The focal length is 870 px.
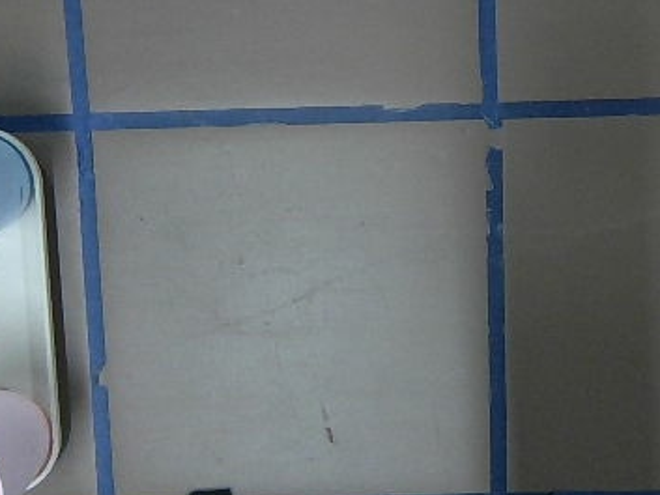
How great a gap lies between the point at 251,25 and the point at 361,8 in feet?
0.21

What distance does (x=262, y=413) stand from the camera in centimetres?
54.2

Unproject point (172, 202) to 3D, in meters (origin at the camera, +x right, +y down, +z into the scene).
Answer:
(-0.092, -0.027, 0.525)

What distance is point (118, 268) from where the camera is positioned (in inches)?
21.10

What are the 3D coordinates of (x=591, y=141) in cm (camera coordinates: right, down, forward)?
(15.2, -6.2, 49.0)

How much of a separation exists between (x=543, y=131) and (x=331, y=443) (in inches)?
8.98

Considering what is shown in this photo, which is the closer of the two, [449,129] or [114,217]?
[449,129]

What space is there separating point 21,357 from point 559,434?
328 millimetres

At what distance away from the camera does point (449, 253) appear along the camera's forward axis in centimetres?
51.2

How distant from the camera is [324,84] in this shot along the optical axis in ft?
1.65

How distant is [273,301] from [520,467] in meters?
0.18

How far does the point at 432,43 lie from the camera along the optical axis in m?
0.49

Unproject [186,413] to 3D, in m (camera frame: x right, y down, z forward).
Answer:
(-0.086, 0.100, 0.548)

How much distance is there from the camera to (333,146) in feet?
1.67

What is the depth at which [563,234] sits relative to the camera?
50.2 centimetres

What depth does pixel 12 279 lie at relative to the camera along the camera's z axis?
0.54m

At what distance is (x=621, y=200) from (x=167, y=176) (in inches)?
10.54

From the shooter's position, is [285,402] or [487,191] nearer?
[487,191]

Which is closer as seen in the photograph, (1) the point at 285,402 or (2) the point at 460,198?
(2) the point at 460,198

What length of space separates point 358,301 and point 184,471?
151 mm

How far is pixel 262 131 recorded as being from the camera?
1.677 ft
